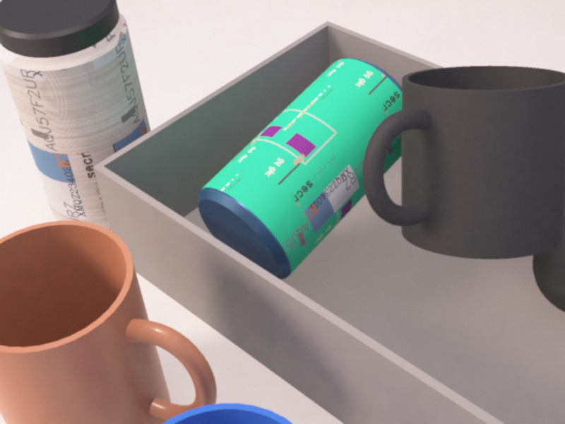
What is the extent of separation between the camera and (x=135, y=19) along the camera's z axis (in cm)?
76.7

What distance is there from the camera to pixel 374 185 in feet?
1.312

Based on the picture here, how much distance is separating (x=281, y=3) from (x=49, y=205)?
310 millimetres

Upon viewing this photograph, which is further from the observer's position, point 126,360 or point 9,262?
point 9,262

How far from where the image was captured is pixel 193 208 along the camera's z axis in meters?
0.565

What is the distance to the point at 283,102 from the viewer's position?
0.587 meters

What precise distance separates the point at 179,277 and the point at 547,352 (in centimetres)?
20.4

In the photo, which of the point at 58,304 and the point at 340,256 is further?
the point at 340,256

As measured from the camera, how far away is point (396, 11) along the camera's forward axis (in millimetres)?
741

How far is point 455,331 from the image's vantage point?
0.474 m

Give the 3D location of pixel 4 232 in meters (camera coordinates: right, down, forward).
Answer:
(-0.182, 0.014, 0.568)

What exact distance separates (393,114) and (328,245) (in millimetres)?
147

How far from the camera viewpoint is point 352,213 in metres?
0.551

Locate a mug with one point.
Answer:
(98, 358)

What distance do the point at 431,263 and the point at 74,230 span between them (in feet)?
0.700

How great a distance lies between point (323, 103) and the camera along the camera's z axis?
47.0 cm

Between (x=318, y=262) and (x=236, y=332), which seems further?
(x=318, y=262)

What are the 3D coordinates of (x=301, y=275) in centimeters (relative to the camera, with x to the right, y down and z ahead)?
(1.1, 3.8, 51.4)
